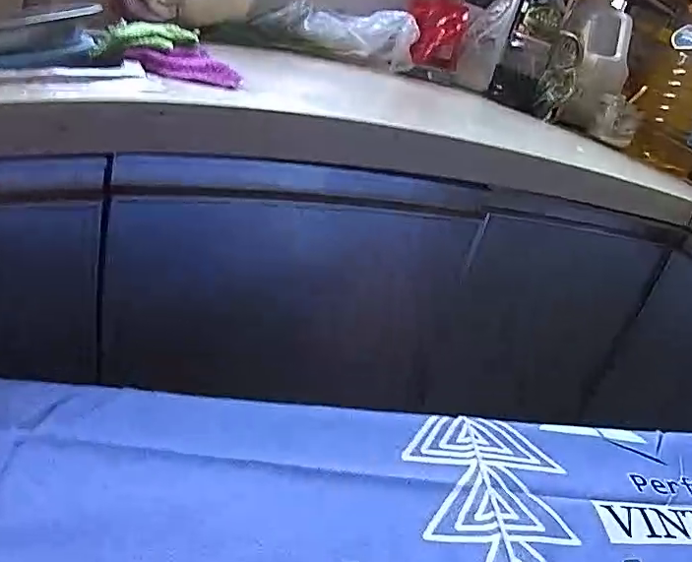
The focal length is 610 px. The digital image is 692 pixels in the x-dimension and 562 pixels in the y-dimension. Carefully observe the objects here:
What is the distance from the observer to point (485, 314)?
71.9 centimetres

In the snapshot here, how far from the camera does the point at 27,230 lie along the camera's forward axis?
0.431m

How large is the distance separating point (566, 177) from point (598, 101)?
0.414 meters

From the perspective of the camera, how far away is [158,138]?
44.6cm

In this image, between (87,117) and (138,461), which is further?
(87,117)

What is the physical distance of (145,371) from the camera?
0.541 metres

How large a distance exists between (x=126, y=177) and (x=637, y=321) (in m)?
0.760

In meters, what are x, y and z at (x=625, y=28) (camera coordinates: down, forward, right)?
(-0.497, 0.970, 0.473)

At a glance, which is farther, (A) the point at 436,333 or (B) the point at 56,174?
(A) the point at 436,333

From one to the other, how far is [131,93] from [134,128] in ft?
0.100

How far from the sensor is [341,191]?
551 millimetres

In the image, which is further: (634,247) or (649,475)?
(634,247)

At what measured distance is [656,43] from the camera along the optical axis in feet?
3.174

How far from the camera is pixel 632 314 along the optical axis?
86.3cm

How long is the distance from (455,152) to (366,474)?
0.358 m

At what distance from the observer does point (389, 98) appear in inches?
26.52

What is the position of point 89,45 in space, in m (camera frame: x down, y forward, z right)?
(-0.237, 0.521, -0.257)

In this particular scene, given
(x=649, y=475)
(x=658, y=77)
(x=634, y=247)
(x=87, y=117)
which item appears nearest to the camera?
(x=649, y=475)

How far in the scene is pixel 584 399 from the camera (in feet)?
3.015

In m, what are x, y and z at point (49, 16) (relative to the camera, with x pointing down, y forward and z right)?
(-0.263, 0.489, -0.292)

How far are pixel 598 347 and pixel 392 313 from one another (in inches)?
15.97

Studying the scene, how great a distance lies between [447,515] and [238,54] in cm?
64.5

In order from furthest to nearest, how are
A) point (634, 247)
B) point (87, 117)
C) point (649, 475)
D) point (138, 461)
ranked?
point (634, 247) > point (87, 117) > point (649, 475) > point (138, 461)
